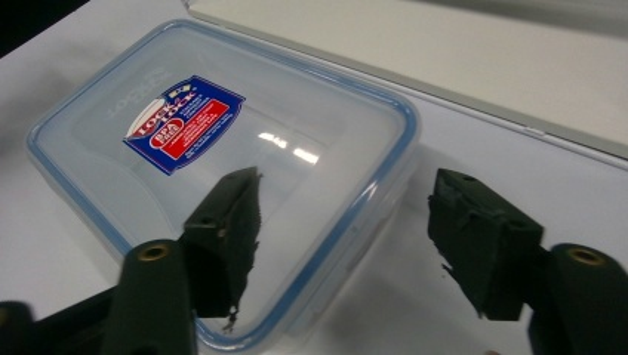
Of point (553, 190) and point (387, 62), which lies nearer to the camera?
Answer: Point (553, 190)
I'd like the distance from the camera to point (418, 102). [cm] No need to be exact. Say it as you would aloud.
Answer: Twenty-two centimetres
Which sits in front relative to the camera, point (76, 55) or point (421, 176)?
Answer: Point (421, 176)
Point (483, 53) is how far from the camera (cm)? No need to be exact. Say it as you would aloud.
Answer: Twenty-one centimetres
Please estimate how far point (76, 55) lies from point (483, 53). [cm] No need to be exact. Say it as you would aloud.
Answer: Forty-one centimetres
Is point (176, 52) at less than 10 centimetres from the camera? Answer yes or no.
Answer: No
